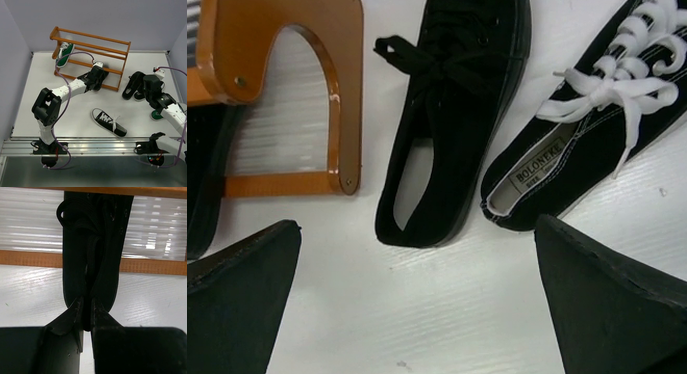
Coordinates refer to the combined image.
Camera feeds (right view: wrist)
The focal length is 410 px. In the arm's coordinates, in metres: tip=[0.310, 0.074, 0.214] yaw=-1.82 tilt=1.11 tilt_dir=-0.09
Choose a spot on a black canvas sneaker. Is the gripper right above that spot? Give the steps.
Black canvas sneaker: pixel (616, 99)
Where the gripper would land: (498, 246)
Offset right in the picture ≈ 0.085 m
Offset up in the picture ≈ 0.076 m
Picture right, in the arm's axes = (cos(yaw), sin(yaw)) = (cos(-1.82), sin(-1.82)) = (-0.247, -0.969)
Picture up, in the arm's axes = (-sin(yaw), cos(yaw)) = (0.969, -0.247)
Move = offset right × picture right + offset up × picture up = 0.085 × (-0.247, -0.969) + 0.076 × (0.969, -0.247) = (0.053, -0.101) m
Goal = tip + move = (0.310, 0.074) + (0.053, -0.101) = (0.363, -0.027) m
Distance to move = √(0.053² + (-0.101)²) = 0.114 m
Lined up (within 0.02 m)? 0.114 ≥ 0.02, so no
